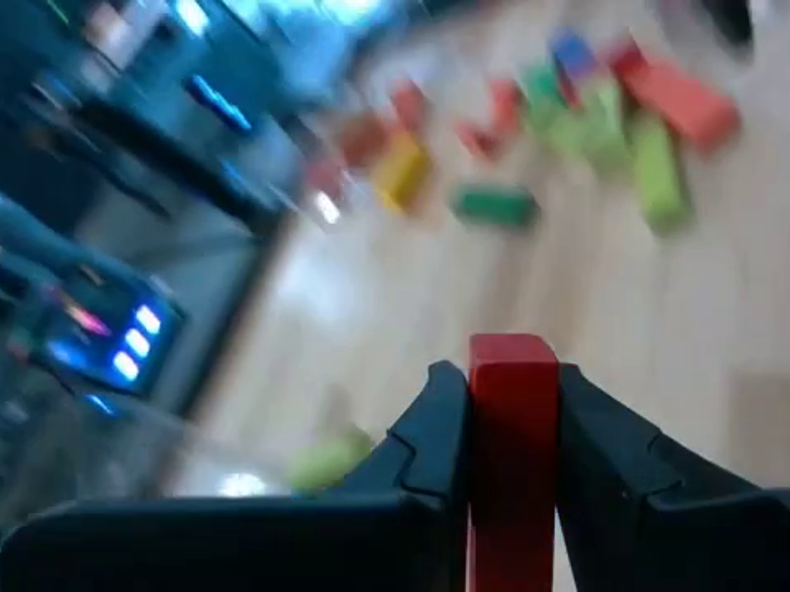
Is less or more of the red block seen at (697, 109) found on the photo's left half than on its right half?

Less.

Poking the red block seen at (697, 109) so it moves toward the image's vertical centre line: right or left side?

Right.

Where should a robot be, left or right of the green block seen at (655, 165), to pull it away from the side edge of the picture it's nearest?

Left.

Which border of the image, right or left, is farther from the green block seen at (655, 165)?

Left.

